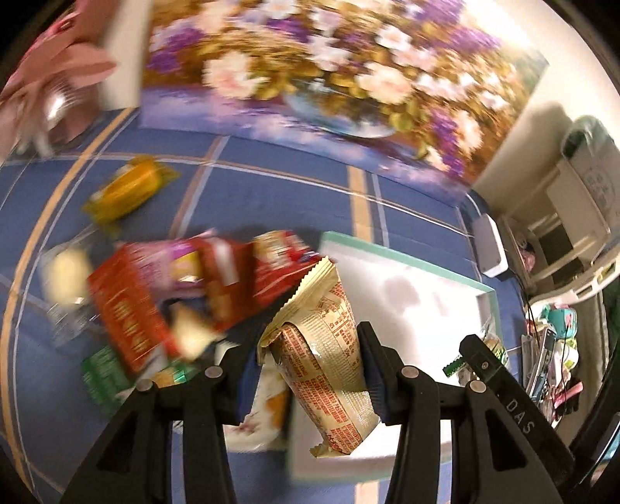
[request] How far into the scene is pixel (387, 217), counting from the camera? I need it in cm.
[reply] 31.8 cm
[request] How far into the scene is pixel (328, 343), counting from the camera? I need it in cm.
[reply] 9.8 cm
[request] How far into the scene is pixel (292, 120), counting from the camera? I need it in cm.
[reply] 28.9 cm
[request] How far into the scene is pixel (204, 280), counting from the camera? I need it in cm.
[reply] 17.8 cm
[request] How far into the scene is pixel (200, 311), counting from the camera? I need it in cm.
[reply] 18.2 cm
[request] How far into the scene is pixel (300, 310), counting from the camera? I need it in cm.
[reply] 10.3 cm
